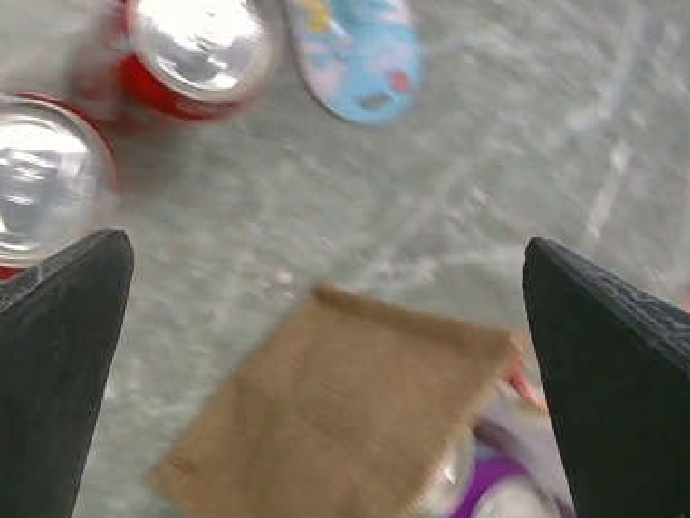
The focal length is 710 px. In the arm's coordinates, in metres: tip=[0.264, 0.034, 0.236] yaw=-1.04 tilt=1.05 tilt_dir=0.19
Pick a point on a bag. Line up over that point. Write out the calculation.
Bag: at (316, 450)
Spot straight below the gripper: (112, 227)
Gap right in the picture ≈ 0.061 m
Gap up in the picture ≈ -0.088 m
Picture right, in the arm's axes = (cos(yaw), sin(yaw)) = (cos(-1.04), sin(-1.04)) = (0.506, -0.862)
Picture up, in the arm's axes = (-sin(yaw), cos(yaw)) = (0.862, 0.506)
Move = gap right * picture right + gap up * picture up = 0.061 * (0.506, -0.862) + (-0.088) * (0.862, 0.506) = (-0.045, -0.097) m
New position = tip + move = (0.264, 0.034) + (-0.045, -0.097) = (0.219, -0.063) m
Length of the move = sqrt((-0.045)^2 + (-0.097)^2) = 0.107 m
Lined up already (within 0.02 m)? 0.107 >= 0.02, so no
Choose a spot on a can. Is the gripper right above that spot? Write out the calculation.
Can: at (13, 176)
Spot straight below the gripper: (112, 227)
Gap right in the picture ≈ -0.055 m
Gap up in the picture ≈ 0.019 m
Picture right, in the arm's axes = (cos(yaw), sin(yaw)) = (cos(-1.04), sin(-1.04)) = (0.506, -0.862)
Picture up, in the arm's axes = (-sin(yaw), cos(yaw)) = (0.862, 0.506)
Move = gap right * picture right + gap up * picture up = -0.055 * (0.506, -0.862) + 0.019 * (0.862, 0.506) = (-0.011, 0.057) m
New position = tip + move = (0.264, 0.034) + (-0.011, 0.057) = (0.253, 0.091) m
Length of the move = sqrt((-0.011)^2 + 0.057^2) = 0.058 m
Lined up (within 0.02 m)? 0.058 >= 0.02, so no
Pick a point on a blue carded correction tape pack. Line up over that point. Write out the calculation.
Blue carded correction tape pack: at (355, 40)
Spot straight below the gripper: (112, 227)
Gap right in the picture ≈ 0.135 m
Gap up in the picture ≈ 0.109 m
Picture right, in the arm's axes = (cos(yaw), sin(yaw)) = (cos(-1.04), sin(-1.04)) = (0.506, -0.862)
Picture up, in the arm's axes = (-sin(yaw), cos(yaw)) = (0.862, 0.506)
Move = gap right * picture right + gap up * picture up = 0.135 * (0.506, -0.862) + 0.109 * (0.862, 0.506) = (0.162, -0.061) m
New position = tip + move = (0.264, 0.034) + (0.162, -0.061) = (0.426, -0.027) m
Length of the move = sqrt(0.162^2 + (-0.061)^2) = 0.173 m
Lined up already (within 0.02 m)? 0.173 >= 0.02, so no
